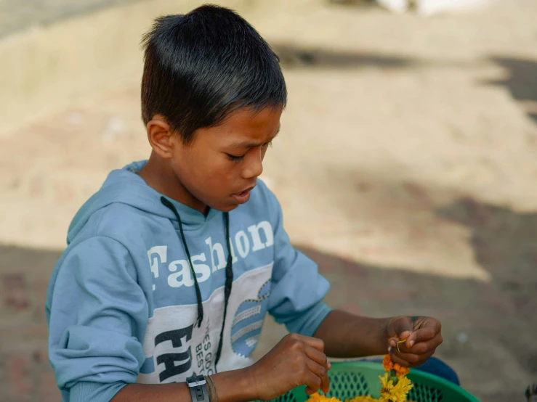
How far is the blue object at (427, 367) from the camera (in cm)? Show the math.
Endpoints: (362, 359), (459, 384)
True size ≈ 12.0 cm
Size in the image = √((459 − 362)² + (384 − 359)²) = 100 px
Focal length ≈ 1800 px
Distance from the camera = focal length × true size / size in the image = 1800 × 12.0 / 100 = 216.0 cm
